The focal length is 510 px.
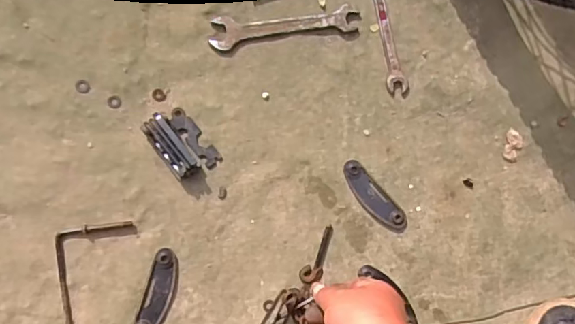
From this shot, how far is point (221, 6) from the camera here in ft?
1.66

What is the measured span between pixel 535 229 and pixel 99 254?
0.45m

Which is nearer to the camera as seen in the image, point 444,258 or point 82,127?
point 82,127

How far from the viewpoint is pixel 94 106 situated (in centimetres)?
48.5

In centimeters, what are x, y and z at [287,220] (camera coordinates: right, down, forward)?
(0.0, 5.9, 51.3)

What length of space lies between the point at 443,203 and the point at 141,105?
1.056 feet

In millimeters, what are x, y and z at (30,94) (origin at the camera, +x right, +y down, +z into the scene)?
(-234, -62, 470)

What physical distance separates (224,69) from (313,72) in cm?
8.9

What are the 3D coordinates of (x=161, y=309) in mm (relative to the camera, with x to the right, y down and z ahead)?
(-121, 141, 492)

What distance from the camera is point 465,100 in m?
0.54

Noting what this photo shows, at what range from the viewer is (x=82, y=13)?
18.79 inches

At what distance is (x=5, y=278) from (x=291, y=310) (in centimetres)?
26.7

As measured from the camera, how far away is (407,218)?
1.740 ft

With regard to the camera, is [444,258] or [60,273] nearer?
[60,273]

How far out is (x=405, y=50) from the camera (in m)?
0.53

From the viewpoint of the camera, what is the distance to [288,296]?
0.50 meters

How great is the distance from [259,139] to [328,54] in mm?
111

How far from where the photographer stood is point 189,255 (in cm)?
50.0

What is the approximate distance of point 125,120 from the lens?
0.49 m

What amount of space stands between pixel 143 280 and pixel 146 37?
0.23 meters

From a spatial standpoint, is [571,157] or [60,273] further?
[571,157]
